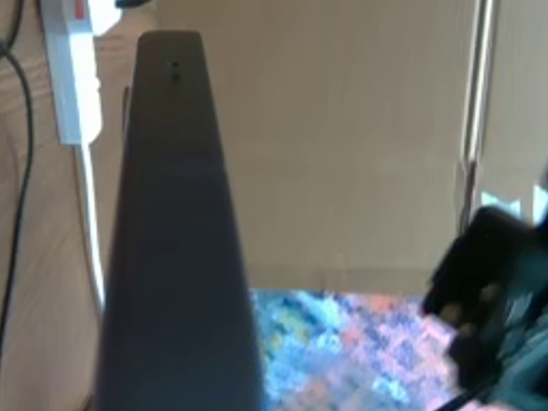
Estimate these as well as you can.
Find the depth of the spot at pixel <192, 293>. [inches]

2.7 inches

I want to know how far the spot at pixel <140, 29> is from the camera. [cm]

90.6 centimeters

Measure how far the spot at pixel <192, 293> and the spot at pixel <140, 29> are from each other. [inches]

34.9 inches

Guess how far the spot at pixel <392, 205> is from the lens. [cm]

106.5 centimeters

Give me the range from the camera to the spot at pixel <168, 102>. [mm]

109 millimeters

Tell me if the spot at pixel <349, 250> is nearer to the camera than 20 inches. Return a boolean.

False

